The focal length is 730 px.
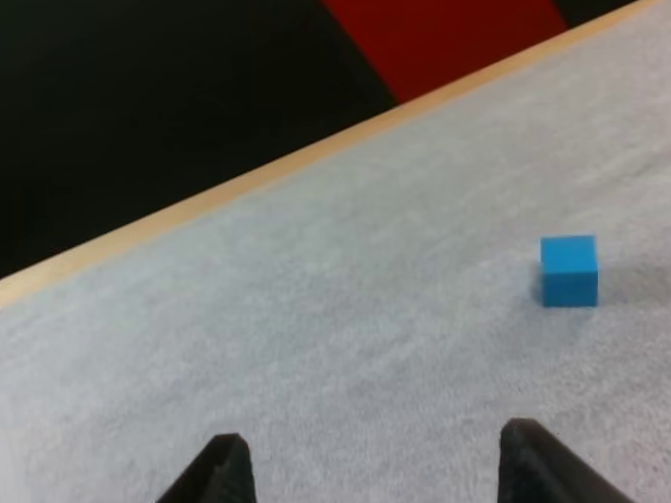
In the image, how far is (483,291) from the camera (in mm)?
596

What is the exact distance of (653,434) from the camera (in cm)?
47.2

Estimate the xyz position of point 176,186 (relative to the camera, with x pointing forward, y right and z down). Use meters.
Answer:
(1.131, -0.245, -0.101)

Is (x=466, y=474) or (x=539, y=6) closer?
(x=466, y=474)

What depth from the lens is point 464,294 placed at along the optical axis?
1.967 feet

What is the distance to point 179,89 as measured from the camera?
3.429 feet

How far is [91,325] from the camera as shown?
0.69 metres

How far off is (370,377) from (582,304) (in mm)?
171

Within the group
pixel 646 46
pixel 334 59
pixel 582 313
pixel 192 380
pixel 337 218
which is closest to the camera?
pixel 582 313

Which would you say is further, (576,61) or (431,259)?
(576,61)

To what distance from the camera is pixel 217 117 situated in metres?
1.09

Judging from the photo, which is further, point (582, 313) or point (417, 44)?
point (417, 44)

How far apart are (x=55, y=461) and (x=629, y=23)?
74.3 cm

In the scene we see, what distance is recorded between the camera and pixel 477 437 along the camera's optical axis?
502mm

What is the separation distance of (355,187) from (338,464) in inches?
12.32

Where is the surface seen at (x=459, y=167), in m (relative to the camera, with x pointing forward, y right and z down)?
(0.723, 0.123, -0.084)

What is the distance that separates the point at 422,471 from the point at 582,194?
30.0 cm

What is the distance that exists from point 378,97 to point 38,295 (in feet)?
2.07

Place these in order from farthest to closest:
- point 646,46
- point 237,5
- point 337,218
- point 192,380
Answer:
point 237,5 → point 646,46 → point 337,218 → point 192,380

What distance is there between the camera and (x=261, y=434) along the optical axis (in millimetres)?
550

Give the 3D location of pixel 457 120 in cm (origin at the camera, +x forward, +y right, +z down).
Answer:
(78.2, 13.0, -14.1)

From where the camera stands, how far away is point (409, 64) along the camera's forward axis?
45.27 inches

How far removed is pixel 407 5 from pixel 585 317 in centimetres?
68.7
